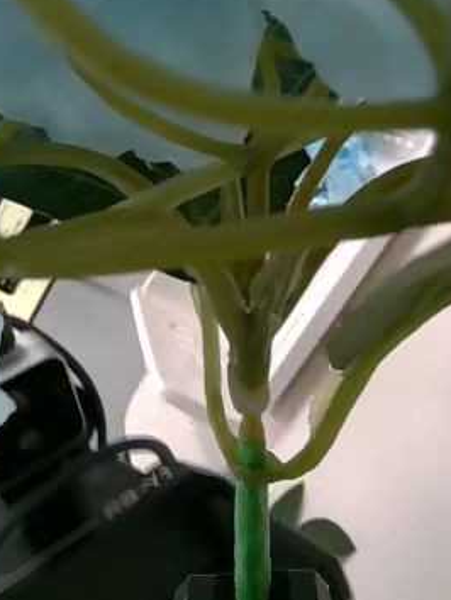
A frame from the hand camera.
> Camera distance of the spot at (33, 453)? Give it in inches. Answer in JSON.
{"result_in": 10.2}
> How far is the spot at (397, 597) from where the picture was taken? Give it in inches. Answer in JSON.
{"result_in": 17.6}
> Please compute the straight-line distance between the spot at (160, 565) and the spot at (66, 478). Give it in inches. Answer in JSON.
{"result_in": 2.2}
> If you stretched a string from the spot at (39, 497) straight to the spot at (33, 453), how long would it be? Give it in inches. Answer in JSON.
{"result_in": 0.6}
